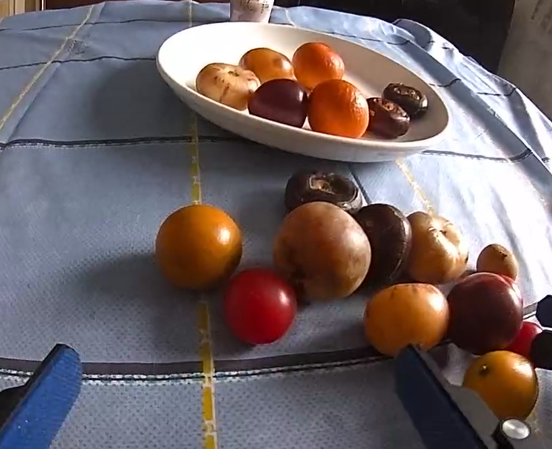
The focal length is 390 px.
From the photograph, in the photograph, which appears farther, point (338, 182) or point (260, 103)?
point (260, 103)

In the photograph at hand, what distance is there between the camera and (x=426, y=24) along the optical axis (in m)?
1.252

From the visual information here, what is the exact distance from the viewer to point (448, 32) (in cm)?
128.7

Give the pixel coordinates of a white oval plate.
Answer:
(180,71)

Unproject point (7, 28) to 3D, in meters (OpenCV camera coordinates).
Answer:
(-0.386, -0.300, 0.412)

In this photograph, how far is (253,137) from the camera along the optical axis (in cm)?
23.7

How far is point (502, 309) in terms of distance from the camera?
14.5 cm

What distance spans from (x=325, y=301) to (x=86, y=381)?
0.107 metres

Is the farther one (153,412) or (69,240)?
(69,240)

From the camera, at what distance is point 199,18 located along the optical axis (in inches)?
19.35

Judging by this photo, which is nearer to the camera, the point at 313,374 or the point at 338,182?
the point at 313,374

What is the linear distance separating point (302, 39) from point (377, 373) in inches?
14.33

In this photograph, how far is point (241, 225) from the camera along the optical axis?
20.6 cm

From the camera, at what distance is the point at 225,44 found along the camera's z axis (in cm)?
35.7

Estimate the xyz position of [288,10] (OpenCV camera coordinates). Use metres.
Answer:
(0.028, -0.348, 0.561)

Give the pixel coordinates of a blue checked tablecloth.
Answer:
[92, 155]

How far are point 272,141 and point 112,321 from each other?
0.142m

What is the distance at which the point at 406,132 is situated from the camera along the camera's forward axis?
0.987 feet

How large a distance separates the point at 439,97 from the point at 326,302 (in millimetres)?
253
